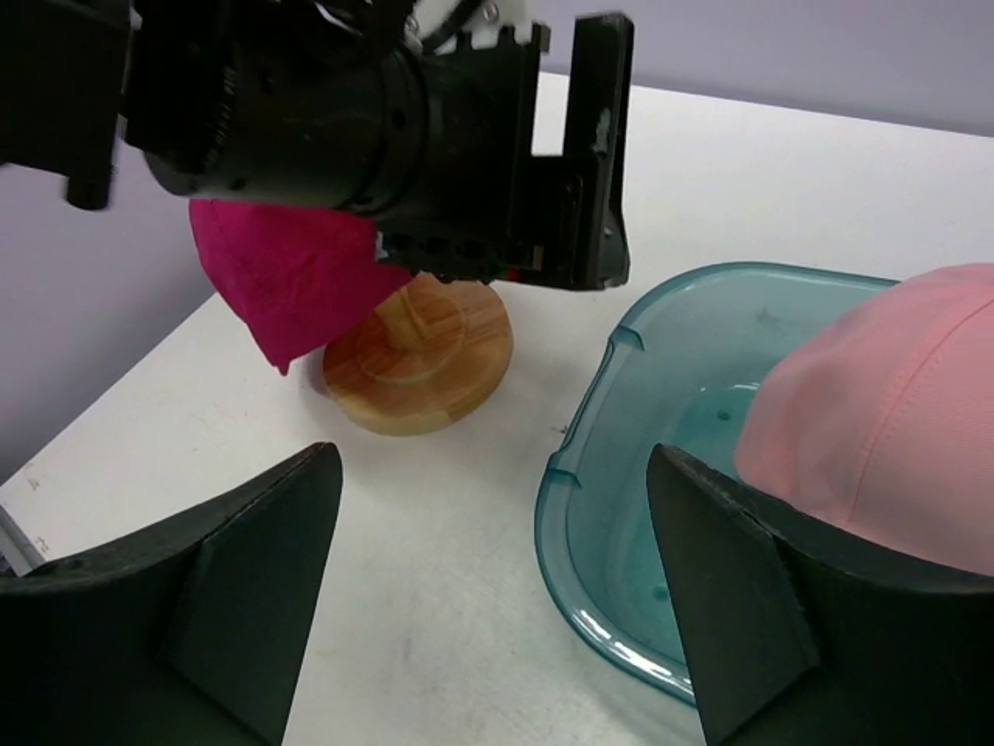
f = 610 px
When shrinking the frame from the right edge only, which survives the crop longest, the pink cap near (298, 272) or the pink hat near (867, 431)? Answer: the pink cap
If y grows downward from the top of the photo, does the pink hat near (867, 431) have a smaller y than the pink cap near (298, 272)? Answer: no
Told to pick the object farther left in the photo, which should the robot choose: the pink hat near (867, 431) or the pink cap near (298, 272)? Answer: the pink cap
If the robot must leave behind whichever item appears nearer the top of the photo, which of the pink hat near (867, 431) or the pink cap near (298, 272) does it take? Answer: the pink hat
